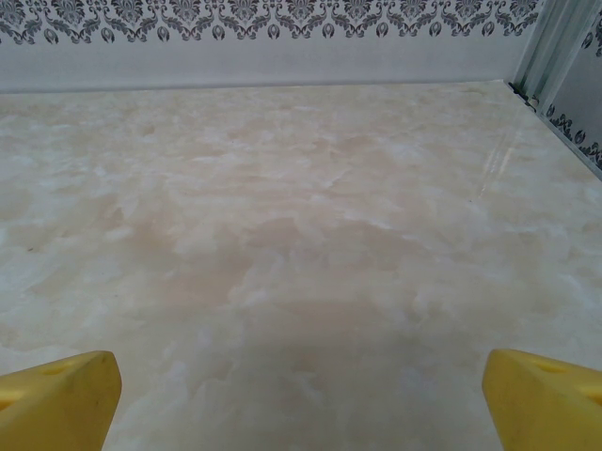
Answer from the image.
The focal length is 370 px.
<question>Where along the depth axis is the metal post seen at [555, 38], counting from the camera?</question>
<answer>Approx. 40 cm</answer>
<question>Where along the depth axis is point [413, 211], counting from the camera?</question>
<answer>Approx. 26 cm</answer>
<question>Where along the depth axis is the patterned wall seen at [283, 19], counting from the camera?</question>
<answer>Approx. 39 cm</answer>
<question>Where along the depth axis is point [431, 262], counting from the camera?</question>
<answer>Approx. 23 cm</answer>
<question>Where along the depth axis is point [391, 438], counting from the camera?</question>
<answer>Approx. 16 cm</answer>
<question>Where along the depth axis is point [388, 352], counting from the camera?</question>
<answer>Approx. 19 cm</answer>
